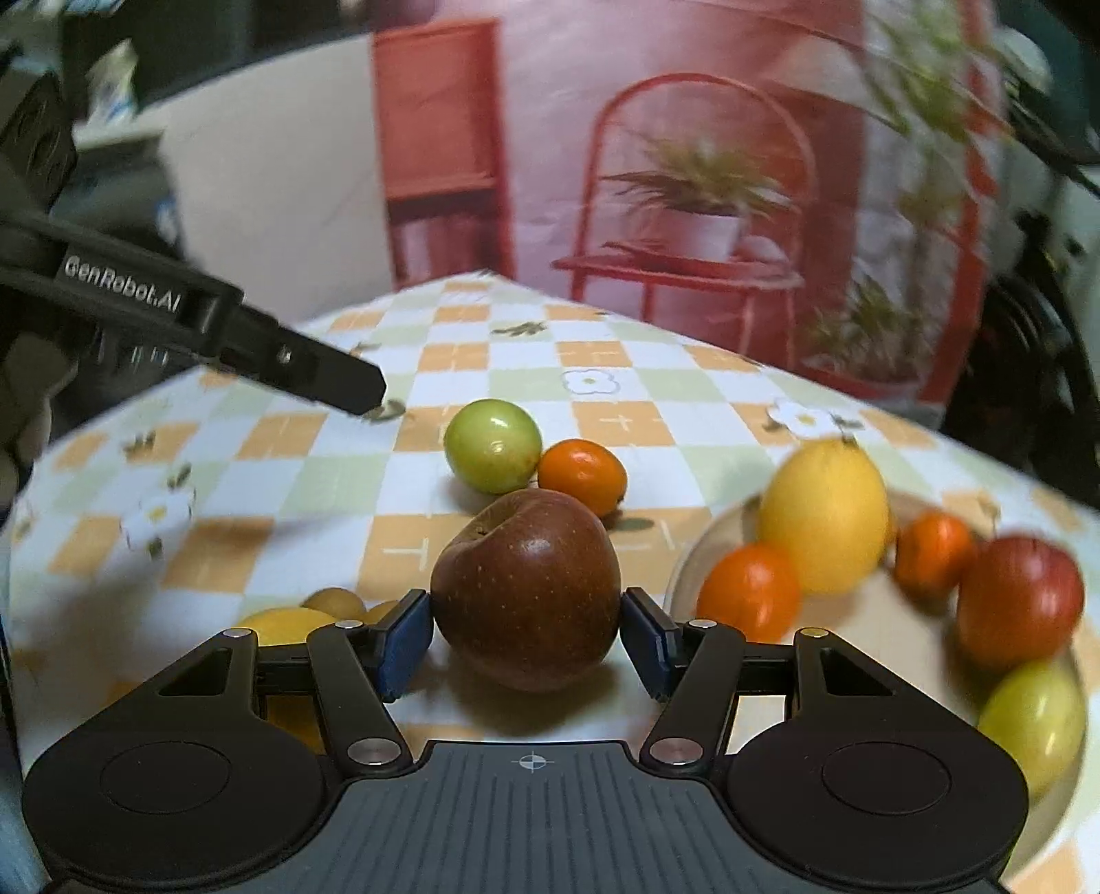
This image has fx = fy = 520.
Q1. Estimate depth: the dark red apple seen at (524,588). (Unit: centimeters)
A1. 11.9 centimeters

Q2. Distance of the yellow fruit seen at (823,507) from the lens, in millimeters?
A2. 162 millimeters

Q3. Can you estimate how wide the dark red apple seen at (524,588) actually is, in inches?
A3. 2.0 inches

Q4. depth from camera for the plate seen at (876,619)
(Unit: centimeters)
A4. 17.1 centimeters

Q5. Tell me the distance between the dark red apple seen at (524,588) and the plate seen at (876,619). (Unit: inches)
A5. 6.2 inches

